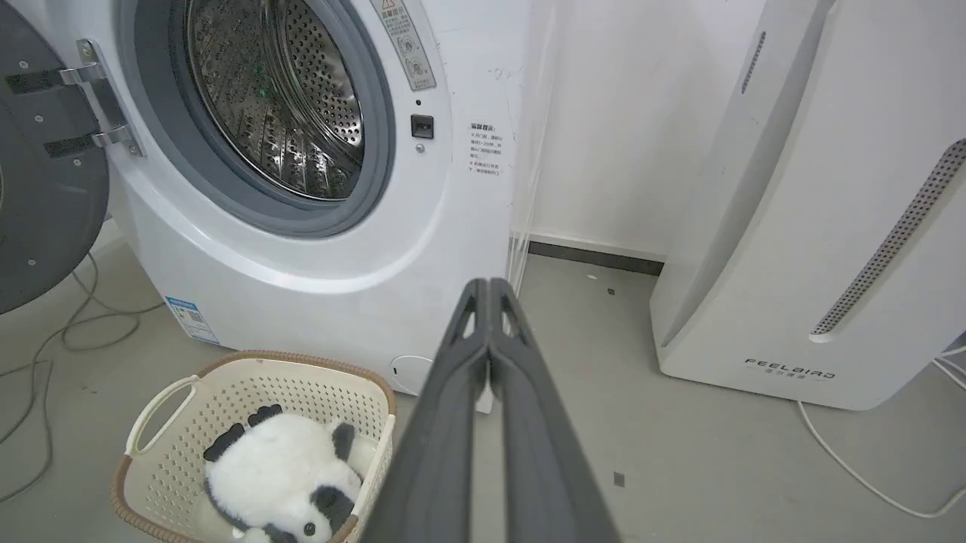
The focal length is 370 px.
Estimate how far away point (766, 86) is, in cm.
44.7
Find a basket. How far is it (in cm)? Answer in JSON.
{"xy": [323, 389], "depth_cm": 55.9}
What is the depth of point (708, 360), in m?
0.646
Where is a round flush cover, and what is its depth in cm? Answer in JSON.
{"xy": [75, 204], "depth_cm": 44.5}
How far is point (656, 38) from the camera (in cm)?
66.8
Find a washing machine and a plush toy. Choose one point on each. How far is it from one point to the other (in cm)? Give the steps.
Washing machine: at (296, 136), depth ≈ 58.6 cm
Plush toy: at (283, 485), depth ≈ 43.6 cm
Offset in the image plane ≈ 47.4 cm
Depth offset = 58.6 − 43.6 = 15.0 cm
Distance = √(offset in the image plane² + depth offset²) = √(47.4² + 15.0²) = 49.7 cm
